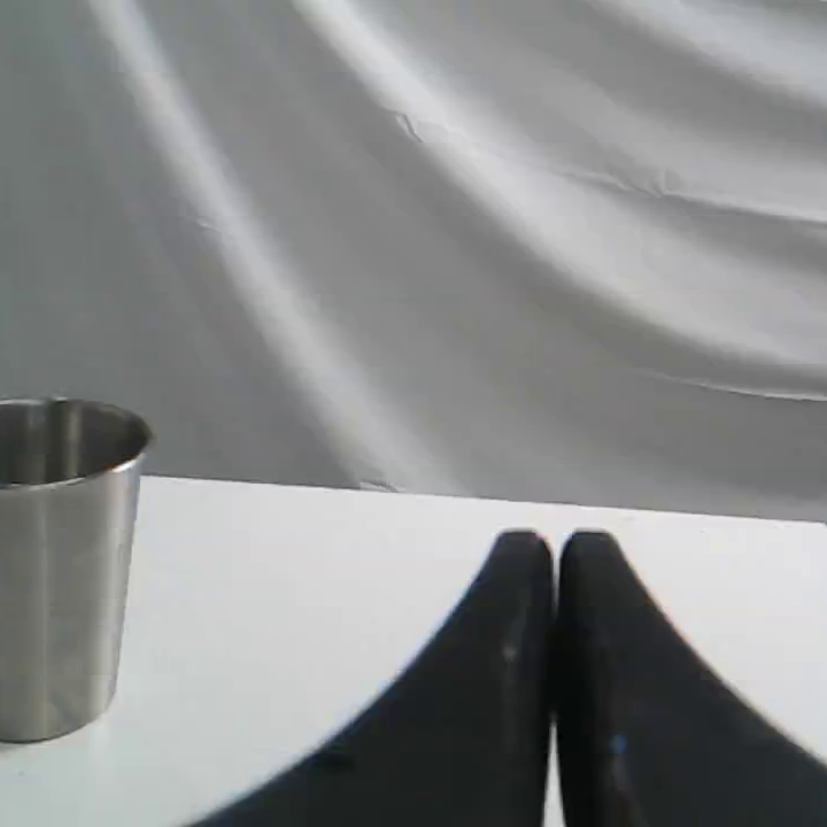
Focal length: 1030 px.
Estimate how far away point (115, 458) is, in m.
0.448
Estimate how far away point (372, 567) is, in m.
0.596
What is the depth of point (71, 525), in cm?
39.3
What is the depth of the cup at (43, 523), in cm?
43.8
